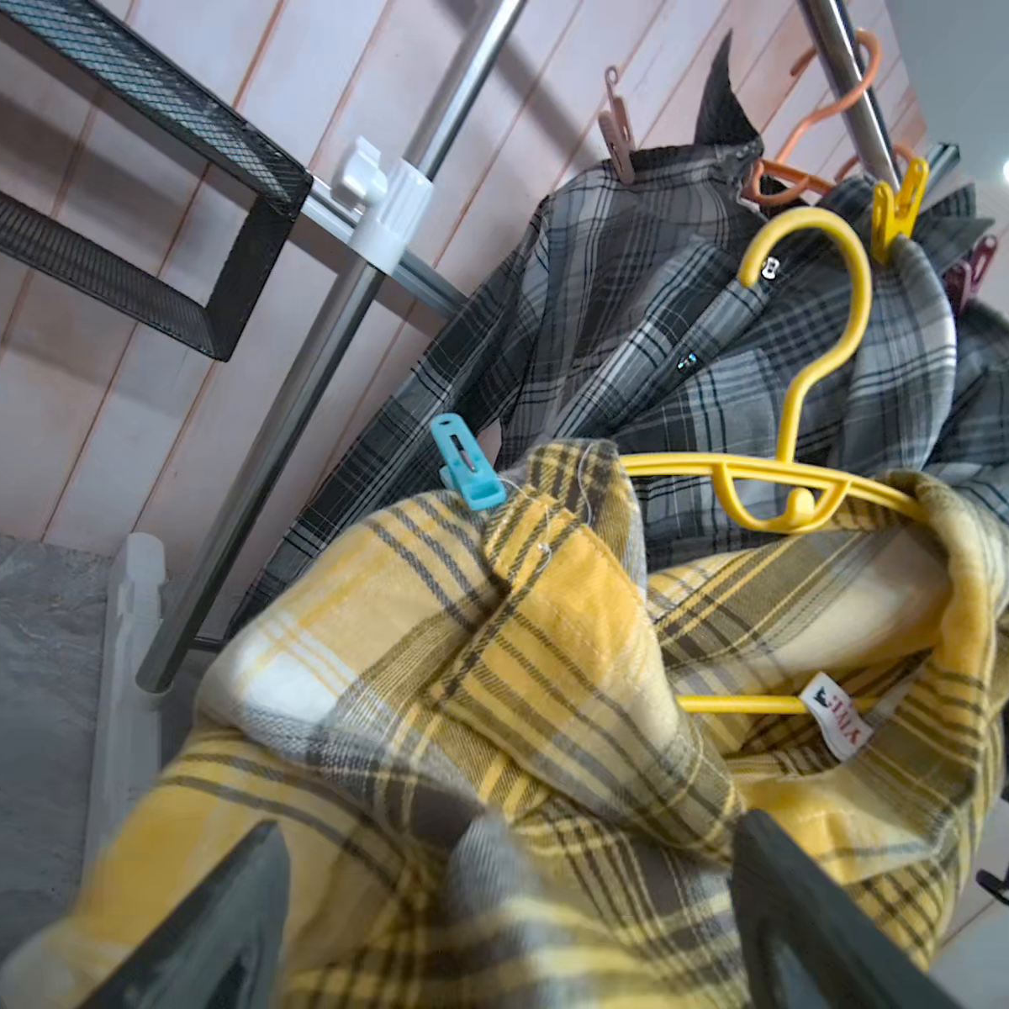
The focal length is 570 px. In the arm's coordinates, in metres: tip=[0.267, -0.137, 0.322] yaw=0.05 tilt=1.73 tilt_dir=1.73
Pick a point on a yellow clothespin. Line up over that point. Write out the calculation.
Yellow clothespin: at (892, 204)
Where the gripper would land: below the image
Gap right in the image ~ 0.101 m
Gap up in the image ~ 0.273 m
Image right, in the arm's axes = (cos(yaw), sin(yaw)) = (cos(0.05), sin(0.05)) = (0.999, 0.050)
Image up, in the arm's axes = (-sin(yaw), cos(yaw)) = (-0.050, 0.999)
Move = gap right * image right + gap up * image up = 0.101 * (0.999, 0.050) + 0.273 * (-0.050, 0.999) = (0.087, 0.278) m
Goal = tip + move = (0.267, -0.137) + (0.087, 0.278) = (0.354, 0.141) m
Distance to move = sqrt(0.087**2 + 0.278**2) = 0.291 m
Lined up to begin with (within 0.02 m)? 0.291 >= 0.02, so no
